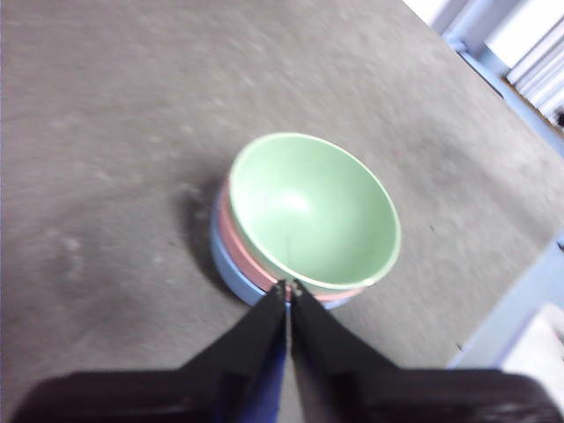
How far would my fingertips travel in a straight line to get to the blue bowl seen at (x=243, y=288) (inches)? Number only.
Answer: 7.2
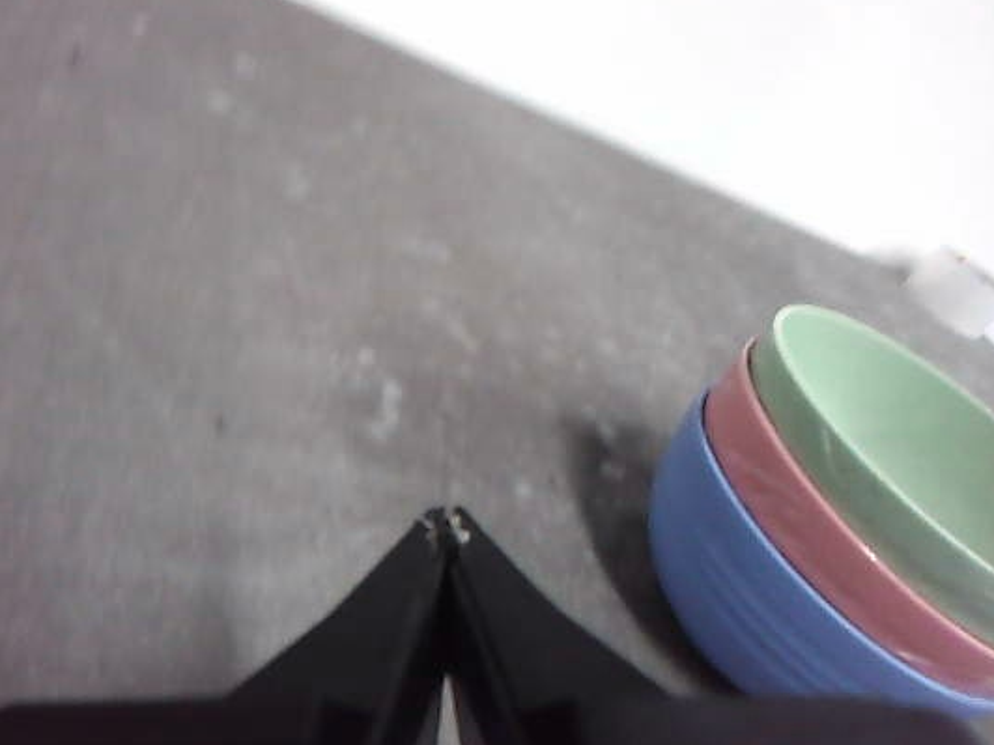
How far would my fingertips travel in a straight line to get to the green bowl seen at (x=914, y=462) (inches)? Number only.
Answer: 12.4
